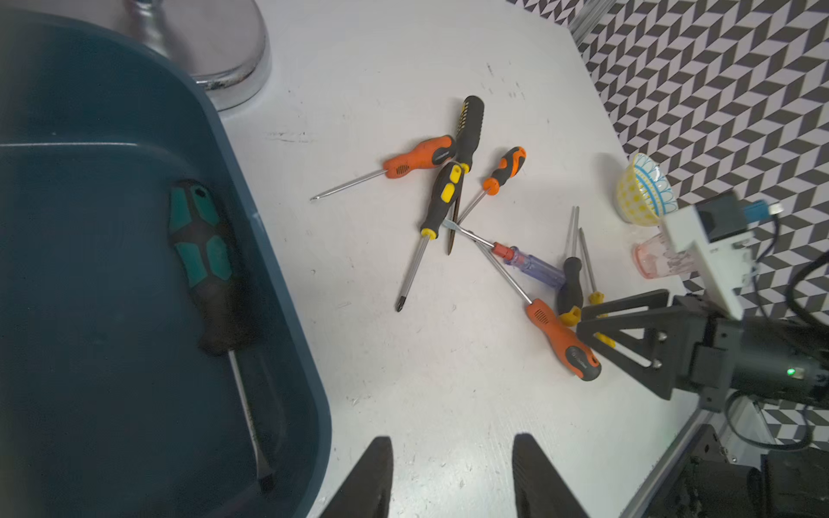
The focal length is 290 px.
**Question:** What left/right and up/down correction puts the long-shafted orange-handled screwdriver at (430, 153) dead ahead of the jaws?
**Answer:** Left by 0.6cm, then up by 5.9cm.

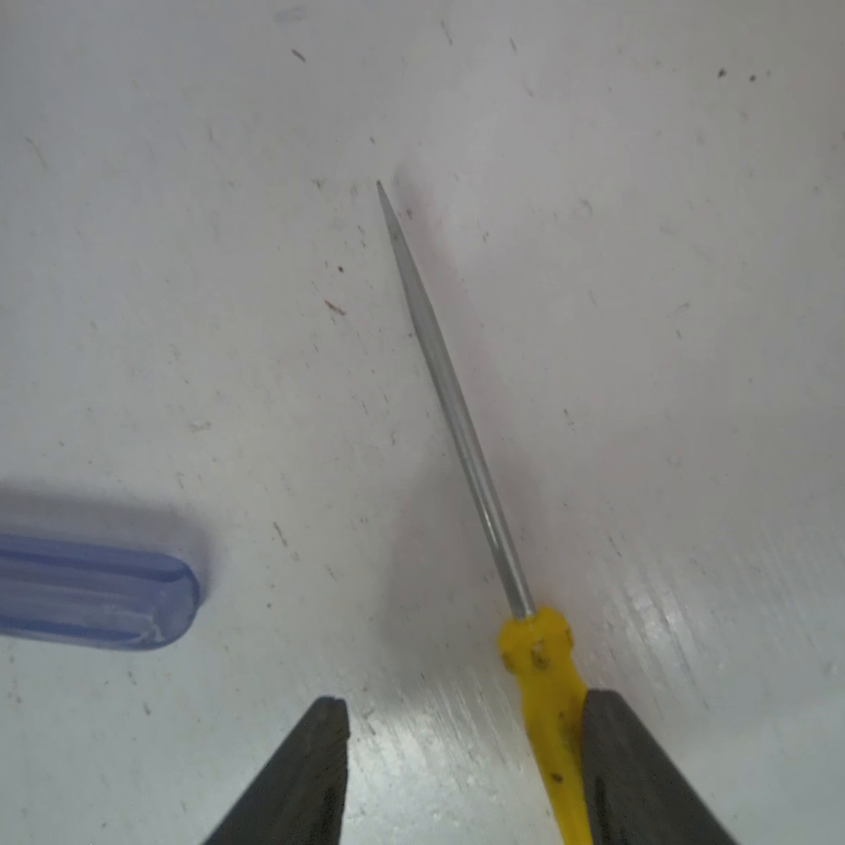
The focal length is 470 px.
**Question:** What left/right and up/down correction puts the screwdriver at (36, 588) dead ahead of the jaws?
**Answer:** Left by 8.8cm, then up by 1.5cm.

